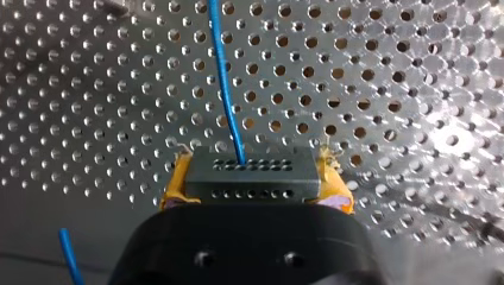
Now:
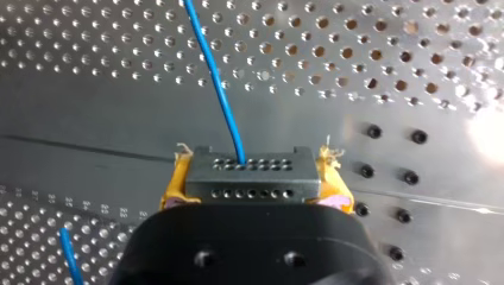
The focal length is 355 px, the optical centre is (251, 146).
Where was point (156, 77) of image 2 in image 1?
[67, 190]
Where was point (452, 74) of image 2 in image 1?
hidden
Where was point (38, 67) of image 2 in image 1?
out of view
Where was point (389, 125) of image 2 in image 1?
hidden
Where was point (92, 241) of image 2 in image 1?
out of view
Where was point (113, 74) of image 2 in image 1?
[24, 185]
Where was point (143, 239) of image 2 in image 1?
on the gripper
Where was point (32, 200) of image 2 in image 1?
out of view
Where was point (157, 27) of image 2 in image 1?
[65, 143]
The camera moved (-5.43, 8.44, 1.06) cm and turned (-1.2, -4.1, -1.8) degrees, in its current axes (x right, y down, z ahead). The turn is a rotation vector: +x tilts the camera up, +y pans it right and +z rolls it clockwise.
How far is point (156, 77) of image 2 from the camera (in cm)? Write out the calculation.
In image 1: (67, 190)
Lens distortion: small
Without the rotation = (67, 190) rotated by (1.2, 4.1, 1.8) degrees = (97, 176)
Parallax in y = 176 − 77 = 99 px
Pixels from centre = 176 − 146 = 30 px
Depth = (focal length × move down − pixels from centre × move ahead) / parallax = (355 × 8.44 − 30 × 1.06) / 99 = (2996.2 − 31.8) / 99 = 2964.4 / 99 = 29.9 cm
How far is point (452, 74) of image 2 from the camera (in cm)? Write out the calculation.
In image 1: hidden, so can't triangulate
Depth by eye ≈ 24.6 cm
